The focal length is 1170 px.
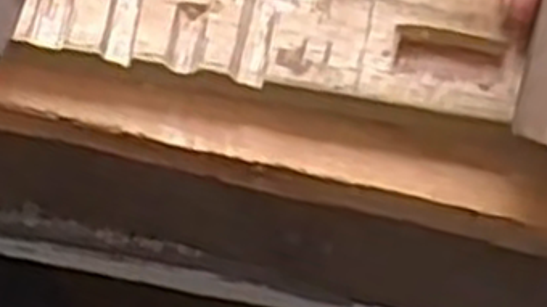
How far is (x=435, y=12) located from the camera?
25.3 centimetres

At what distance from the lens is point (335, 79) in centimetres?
24.9

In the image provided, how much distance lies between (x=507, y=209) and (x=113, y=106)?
0.298ft

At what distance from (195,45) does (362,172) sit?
0.05 meters

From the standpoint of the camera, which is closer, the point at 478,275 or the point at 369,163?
the point at 369,163

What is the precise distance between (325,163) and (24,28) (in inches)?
2.85

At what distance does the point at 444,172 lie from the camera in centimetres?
26.1

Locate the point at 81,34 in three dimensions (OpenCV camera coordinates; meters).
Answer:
(-0.041, -0.026, 0.250)

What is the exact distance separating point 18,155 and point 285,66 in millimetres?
172

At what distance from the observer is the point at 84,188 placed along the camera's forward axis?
39.4 centimetres

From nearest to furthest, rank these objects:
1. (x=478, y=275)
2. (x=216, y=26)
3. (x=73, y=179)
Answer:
(x=216, y=26), (x=478, y=275), (x=73, y=179)

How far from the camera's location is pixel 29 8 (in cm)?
25.0

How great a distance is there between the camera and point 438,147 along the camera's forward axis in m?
0.26

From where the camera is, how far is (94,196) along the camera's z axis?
0.40 metres

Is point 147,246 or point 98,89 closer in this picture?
point 98,89

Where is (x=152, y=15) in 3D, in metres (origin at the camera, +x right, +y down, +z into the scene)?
(-0.026, -0.030, 0.252)

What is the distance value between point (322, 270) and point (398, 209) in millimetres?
111

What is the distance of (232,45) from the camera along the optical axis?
0.821 ft

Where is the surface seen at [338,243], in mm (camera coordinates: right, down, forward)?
(20, 27, 353)

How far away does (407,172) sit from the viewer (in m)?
0.26

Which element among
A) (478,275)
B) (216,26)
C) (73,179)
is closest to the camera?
(216,26)

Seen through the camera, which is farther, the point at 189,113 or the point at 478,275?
the point at 478,275

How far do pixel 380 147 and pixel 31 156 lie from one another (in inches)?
6.63
